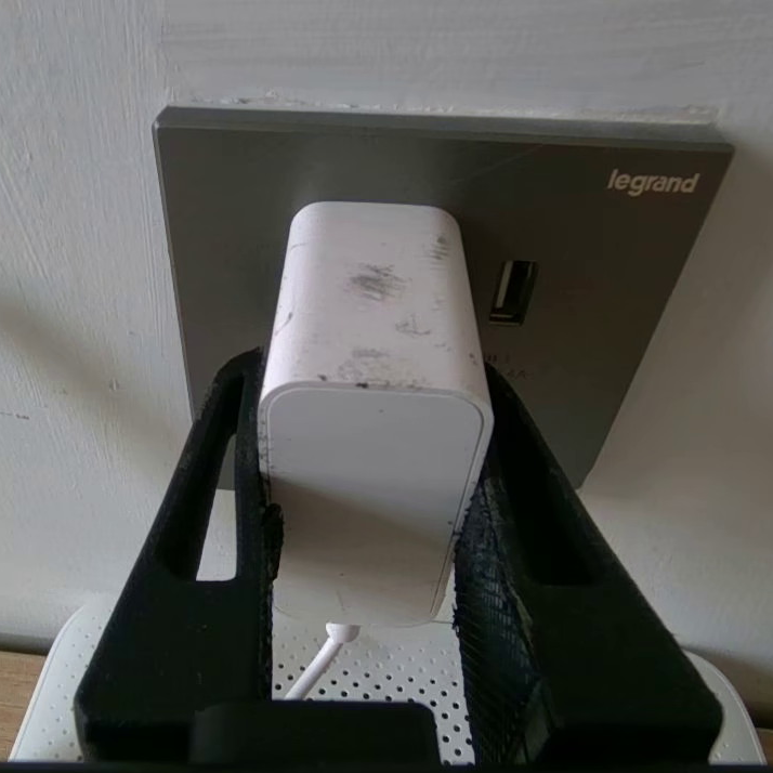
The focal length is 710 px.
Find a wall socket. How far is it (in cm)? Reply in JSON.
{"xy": [523, 195], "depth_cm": 12.2}
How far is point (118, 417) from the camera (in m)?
0.189
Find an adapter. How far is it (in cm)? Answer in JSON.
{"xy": [374, 410], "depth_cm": 9.4}
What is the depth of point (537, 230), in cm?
12.6
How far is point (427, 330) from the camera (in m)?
0.101
